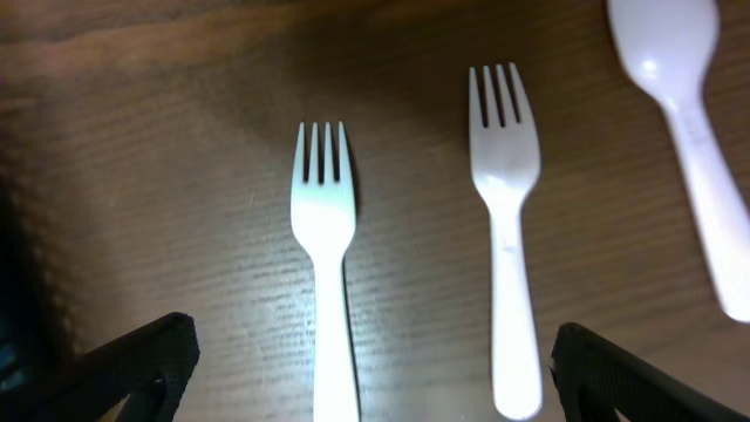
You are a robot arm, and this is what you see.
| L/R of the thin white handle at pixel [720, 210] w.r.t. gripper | Right |
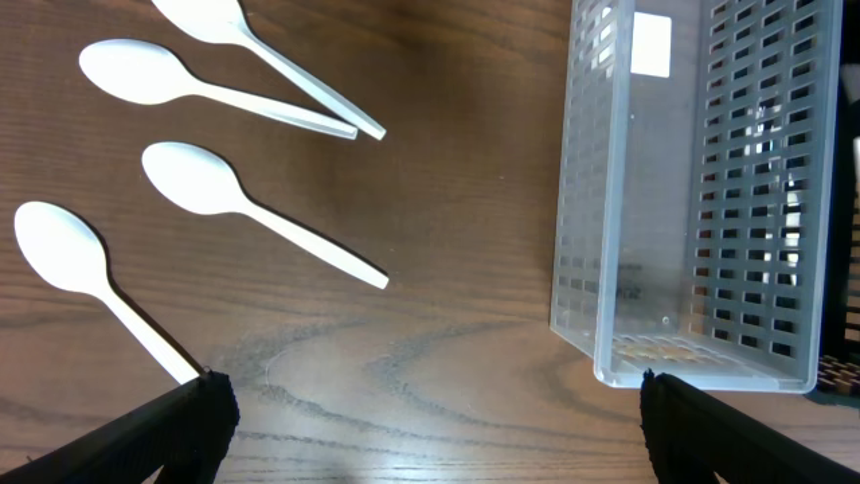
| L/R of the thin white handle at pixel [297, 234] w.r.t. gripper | Left |
